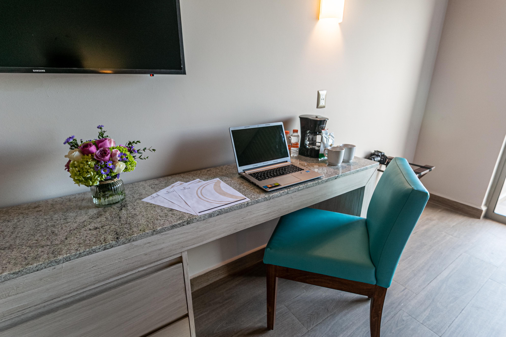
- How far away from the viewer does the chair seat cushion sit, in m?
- 1.259 meters
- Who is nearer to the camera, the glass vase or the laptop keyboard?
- The glass vase
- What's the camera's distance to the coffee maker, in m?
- 1.645 meters
